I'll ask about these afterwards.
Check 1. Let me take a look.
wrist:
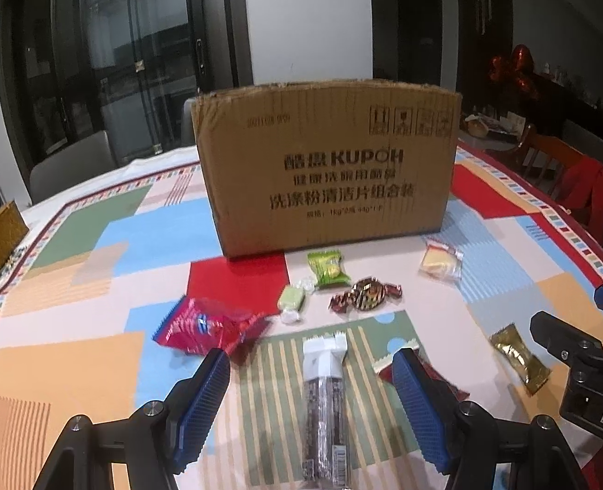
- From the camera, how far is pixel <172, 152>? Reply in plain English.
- About 0.648 m.
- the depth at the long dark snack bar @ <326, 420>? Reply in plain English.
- It's roughly 0.137 m from the lens.
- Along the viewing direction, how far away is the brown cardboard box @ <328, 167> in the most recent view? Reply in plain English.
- I'd estimate 0.229 m.
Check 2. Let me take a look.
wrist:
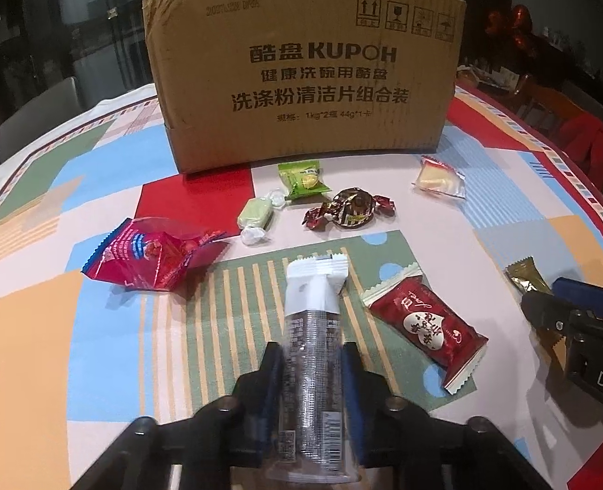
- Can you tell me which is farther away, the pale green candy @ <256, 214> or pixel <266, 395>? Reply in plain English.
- Probably the pale green candy @ <256, 214>.
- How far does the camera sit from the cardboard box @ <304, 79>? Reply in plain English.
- Roughly 0.176 m.
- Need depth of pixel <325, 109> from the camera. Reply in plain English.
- Roughly 0.196 m from the viewpoint.
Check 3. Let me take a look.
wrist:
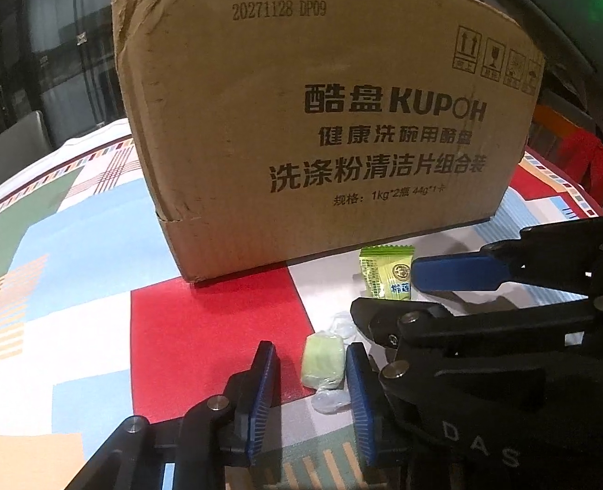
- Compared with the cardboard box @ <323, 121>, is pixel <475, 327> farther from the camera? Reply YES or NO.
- NO
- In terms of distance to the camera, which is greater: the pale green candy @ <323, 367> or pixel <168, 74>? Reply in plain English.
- Probably the pale green candy @ <323, 367>.
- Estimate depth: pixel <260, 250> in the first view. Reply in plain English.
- Close to 0.269 m.
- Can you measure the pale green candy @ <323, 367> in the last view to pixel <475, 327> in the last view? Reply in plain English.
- I'd say 0.068 m.
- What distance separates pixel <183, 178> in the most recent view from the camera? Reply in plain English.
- 0.106 m.
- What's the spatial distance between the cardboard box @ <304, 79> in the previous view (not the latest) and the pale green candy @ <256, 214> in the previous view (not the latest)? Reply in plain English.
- Close to 0.101 m.
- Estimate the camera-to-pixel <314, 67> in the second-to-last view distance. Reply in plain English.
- Maybe 0.170 m.
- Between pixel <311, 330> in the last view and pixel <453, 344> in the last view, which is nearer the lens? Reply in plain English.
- Pretty sure it's pixel <453, 344> in the last view.
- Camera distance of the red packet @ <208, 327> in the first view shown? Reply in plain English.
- About 0.177 m.
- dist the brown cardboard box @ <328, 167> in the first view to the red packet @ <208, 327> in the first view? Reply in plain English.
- 0.154 m or so.
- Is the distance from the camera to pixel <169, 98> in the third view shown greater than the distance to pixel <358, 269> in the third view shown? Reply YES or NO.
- NO
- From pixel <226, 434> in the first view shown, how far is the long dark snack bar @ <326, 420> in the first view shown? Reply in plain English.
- Looks like 0.065 m.
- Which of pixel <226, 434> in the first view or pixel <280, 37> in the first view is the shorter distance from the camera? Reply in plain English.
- The nearer one is pixel <226, 434> in the first view.
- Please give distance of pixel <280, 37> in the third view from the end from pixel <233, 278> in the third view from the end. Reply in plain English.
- Around 1.308 m.
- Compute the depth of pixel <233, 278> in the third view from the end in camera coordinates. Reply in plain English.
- It's 0.256 m away.
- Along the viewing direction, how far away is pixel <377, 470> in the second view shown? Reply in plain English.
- Close to 0.086 m.
